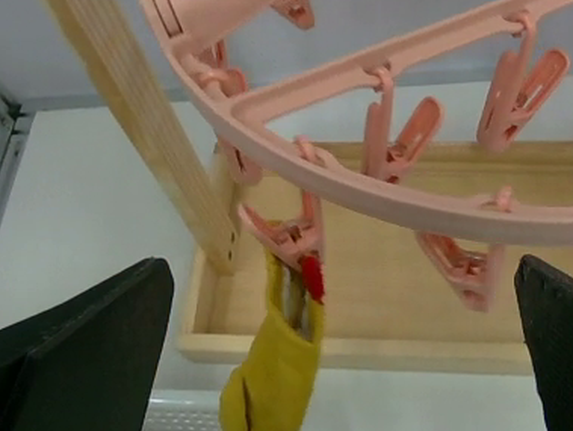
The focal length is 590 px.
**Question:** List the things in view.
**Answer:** A pink hanger with clips, a yellow cloth item with a bit of red, a wooden frame and post, a white surface, and dark gripper fingers.

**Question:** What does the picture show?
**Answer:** A pink plastic hanger with clips, one of them holding a yellow cloth item, hangs above a wooden frame, with dark gripper fingers at the photo's edges.

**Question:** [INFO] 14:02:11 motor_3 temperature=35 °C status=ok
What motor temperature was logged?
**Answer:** 35 °C

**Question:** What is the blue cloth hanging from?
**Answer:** The cloth is yellow, and it hangs from a pink clip.

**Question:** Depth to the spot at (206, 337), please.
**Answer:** 56.8 cm.

